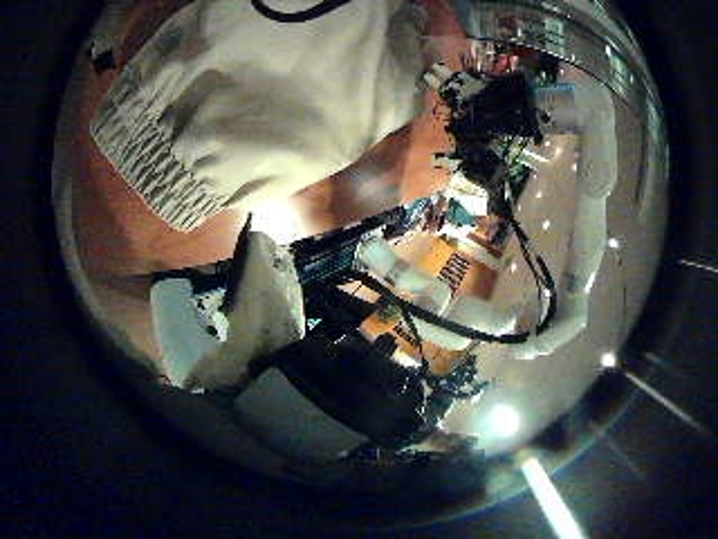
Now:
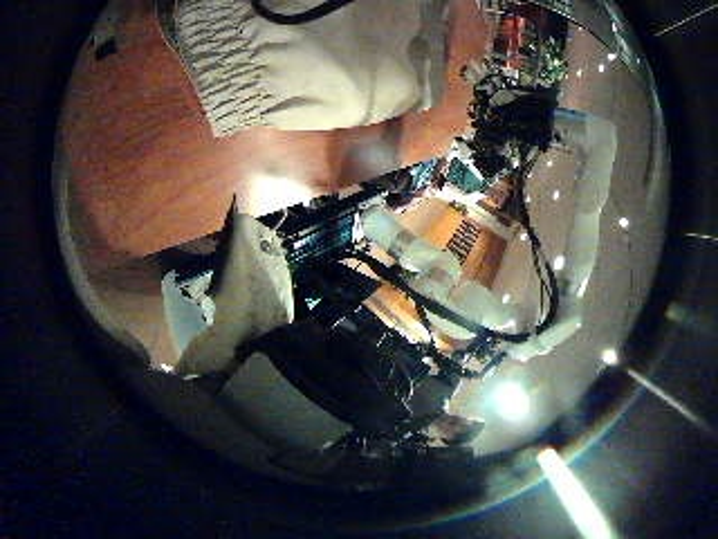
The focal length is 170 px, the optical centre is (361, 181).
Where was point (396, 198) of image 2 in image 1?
[391, 231]
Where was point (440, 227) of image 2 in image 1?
[432, 259]
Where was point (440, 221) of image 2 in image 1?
[432, 253]
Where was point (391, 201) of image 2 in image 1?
[387, 233]
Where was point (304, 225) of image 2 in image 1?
[314, 251]
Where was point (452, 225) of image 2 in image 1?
[443, 258]
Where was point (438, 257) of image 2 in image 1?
[432, 283]
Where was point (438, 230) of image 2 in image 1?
[430, 261]
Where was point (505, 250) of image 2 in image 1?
[496, 281]
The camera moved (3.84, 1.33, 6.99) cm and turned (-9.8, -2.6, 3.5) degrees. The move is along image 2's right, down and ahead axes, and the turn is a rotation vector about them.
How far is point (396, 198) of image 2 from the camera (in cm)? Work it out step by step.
Same point in image 1: (391, 231)
Lens distortion: small
Corrected for the turn = (391, 231) rotated by (9.8, 2.6, -3.5) degrees = (400, 199)
Parallax in x = 400 − 396 = 4 px, too small to triangulate
Depth by eye ≈ 98.6 cm
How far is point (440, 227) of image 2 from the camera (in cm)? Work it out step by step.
Same point in image 1: (432, 259)
Lens distortion: too large to triangulate
Depth by eye ≈ 526.7 cm
